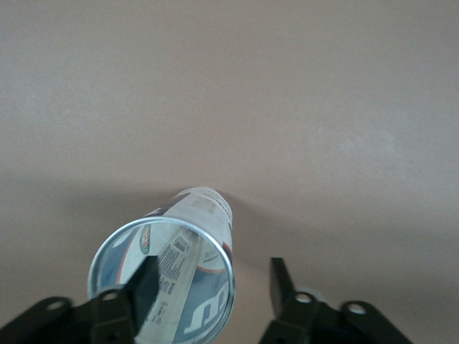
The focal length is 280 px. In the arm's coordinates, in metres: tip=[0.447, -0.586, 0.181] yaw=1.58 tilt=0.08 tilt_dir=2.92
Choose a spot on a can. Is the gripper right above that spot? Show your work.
Can: pixel (203, 277)
Spot straight below the gripper: (221, 222)
Offset right in the picture ≈ -0.011 m
Offset up in the picture ≈ -0.016 m
Picture right, in the arm's axes = (cos(yaw), sin(yaw)) = (cos(1.58), sin(1.58)) = (-0.009, 1.000)
Picture up, in the arm's axes = (-sin(yaw), cos(yaw)) = (-1.000, -0.009)
Move = offset right × picture right + offset up × picture up = -0.011 × (-0.009, 1.000) + (-0.016) × (-1.000, -0.009) = (0.016, -0.011) m
Target = tip + move = (0.447, -0.586) + (0.016, -0.011) = (0.463, -0.597) m
Distance to move = √(0.016² + (-0.011)²) = 0.019 m
Lined up (within 0.02 m)? 0.019 < 0.02, so yes
